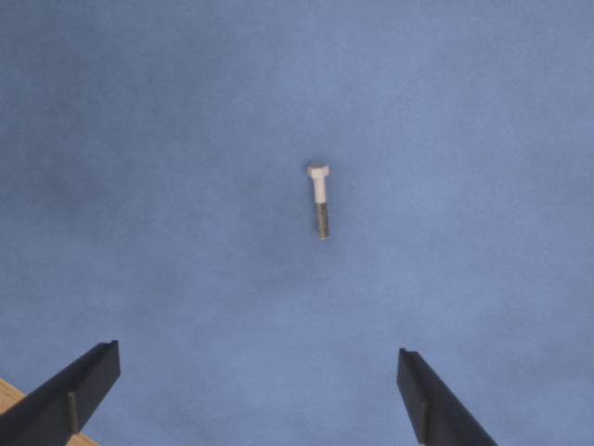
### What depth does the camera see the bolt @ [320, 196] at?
15.4 cm

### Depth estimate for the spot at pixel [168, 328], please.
20.1 cm

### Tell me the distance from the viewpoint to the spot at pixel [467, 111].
13.8 cm

